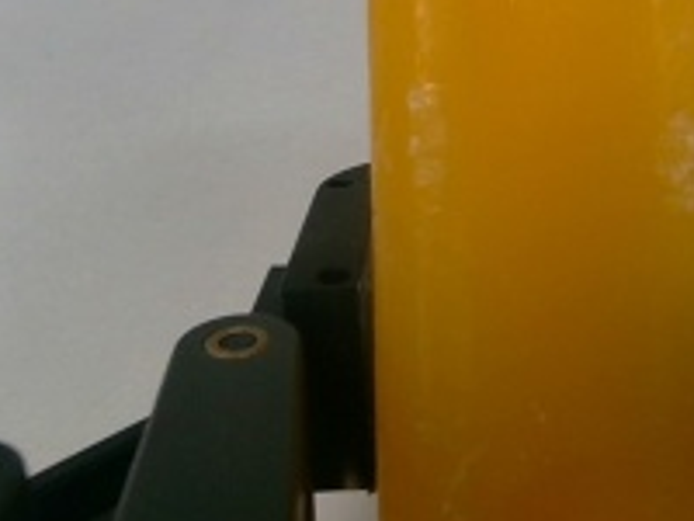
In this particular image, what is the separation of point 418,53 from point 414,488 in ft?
0.14

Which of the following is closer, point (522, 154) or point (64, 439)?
point (522, 154)

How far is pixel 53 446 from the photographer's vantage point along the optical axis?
0.17 meters

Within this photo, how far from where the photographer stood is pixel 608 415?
7.1 centimetres

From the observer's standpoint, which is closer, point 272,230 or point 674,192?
point 674,192

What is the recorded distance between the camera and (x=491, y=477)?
72mm

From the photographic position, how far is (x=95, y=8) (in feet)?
0.57

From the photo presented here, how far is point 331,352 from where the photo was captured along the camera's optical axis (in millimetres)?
85

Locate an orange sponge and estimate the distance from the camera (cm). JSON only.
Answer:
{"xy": [543, 230], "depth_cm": 7.1}

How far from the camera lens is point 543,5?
0.232 feet

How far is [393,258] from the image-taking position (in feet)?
0.24

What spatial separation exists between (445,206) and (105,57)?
125 millimetres

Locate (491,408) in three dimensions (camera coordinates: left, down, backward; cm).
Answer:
(-1.4, 1.4, -7.2)

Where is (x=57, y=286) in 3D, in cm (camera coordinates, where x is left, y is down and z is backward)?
(6.0, 0.5, -16.9)

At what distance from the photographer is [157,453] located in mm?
64

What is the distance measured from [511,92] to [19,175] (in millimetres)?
132

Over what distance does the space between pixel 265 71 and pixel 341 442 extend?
0.348 ft
